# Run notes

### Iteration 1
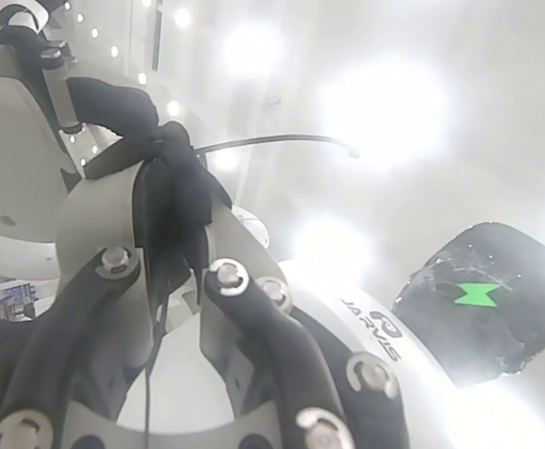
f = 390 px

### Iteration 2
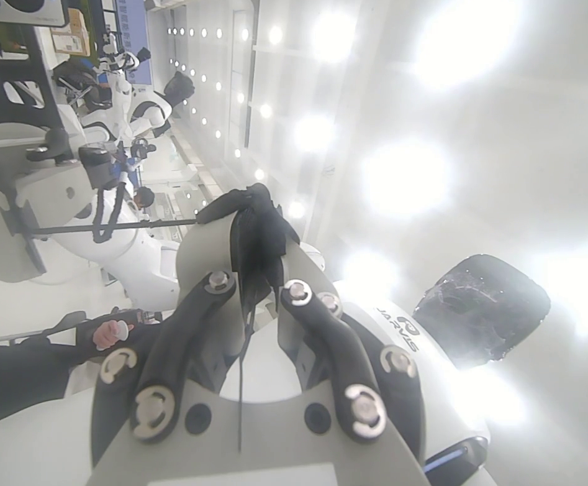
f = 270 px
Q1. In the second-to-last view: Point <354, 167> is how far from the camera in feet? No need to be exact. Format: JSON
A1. {"value_ft": 14}

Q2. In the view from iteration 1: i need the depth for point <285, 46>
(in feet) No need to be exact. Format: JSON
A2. {"value_ft": 15}

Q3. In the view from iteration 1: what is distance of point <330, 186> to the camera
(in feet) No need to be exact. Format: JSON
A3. {"value_ft": 15}

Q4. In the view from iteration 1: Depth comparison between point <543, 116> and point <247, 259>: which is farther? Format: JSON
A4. {"value": "point <543, 116>"}

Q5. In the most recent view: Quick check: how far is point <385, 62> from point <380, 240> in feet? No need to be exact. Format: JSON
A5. {"value_ft": 8}

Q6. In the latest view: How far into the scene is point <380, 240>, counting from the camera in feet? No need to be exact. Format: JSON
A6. {"value_ft": 15}

